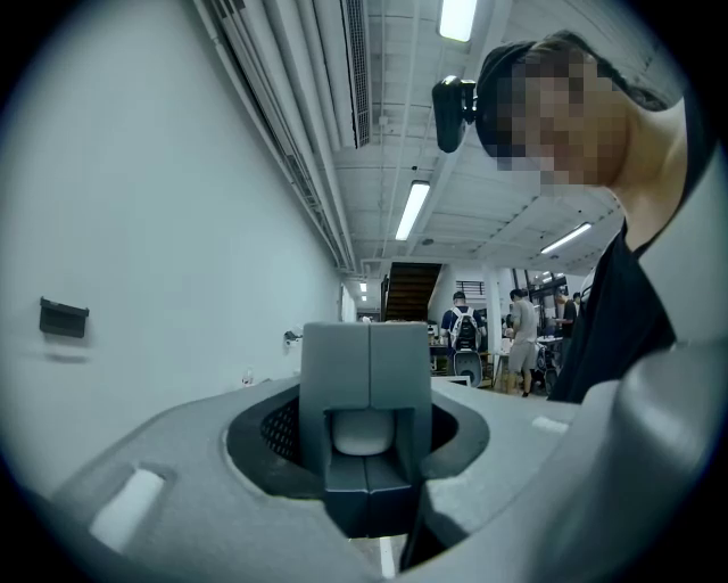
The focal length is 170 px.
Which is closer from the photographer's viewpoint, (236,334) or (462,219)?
(236,334)

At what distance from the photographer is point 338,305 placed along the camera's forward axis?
4187 millimetres

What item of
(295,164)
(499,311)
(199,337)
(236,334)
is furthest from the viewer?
(499,311)

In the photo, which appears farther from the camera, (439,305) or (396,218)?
(439,305)

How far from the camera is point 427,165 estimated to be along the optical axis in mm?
1634

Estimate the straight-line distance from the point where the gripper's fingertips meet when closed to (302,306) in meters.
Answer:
2.18

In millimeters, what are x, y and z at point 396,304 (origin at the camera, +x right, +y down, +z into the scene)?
(1015, 440, 4402)

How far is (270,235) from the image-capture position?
1423mm

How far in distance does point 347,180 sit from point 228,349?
2140mm

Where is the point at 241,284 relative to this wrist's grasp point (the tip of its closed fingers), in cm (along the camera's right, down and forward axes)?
(-82.6, -7.9, 97.5)

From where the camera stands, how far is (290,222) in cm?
178.2

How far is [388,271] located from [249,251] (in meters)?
3.21

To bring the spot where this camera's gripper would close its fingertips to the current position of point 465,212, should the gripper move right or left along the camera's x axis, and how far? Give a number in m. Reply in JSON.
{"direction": "right", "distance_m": 1.687}

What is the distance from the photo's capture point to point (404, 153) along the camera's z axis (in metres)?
1.52

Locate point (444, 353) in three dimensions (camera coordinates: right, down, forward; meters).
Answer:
(1.494, 1.136, 2.674)

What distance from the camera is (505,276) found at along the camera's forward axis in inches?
150.97

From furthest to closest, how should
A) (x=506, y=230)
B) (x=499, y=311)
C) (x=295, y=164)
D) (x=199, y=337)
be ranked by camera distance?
(x=499, y=311)
(x=506, y=230)
(x=295, y=164)
(x=199, y=337)

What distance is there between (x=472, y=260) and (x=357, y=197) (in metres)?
2.93

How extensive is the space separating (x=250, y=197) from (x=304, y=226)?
1.09 metres

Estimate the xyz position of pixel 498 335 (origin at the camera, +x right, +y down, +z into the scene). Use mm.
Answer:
(2954, 997, 2935)

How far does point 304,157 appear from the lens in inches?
49.64

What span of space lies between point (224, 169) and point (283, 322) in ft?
4.70

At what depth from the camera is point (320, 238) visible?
284.0 cm

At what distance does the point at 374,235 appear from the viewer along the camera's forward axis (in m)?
3.15

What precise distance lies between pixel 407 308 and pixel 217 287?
13.564ft

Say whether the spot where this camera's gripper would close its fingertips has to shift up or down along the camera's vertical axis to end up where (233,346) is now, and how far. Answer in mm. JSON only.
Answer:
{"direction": "down", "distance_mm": 344}

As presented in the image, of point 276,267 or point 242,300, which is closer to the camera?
point 242,300
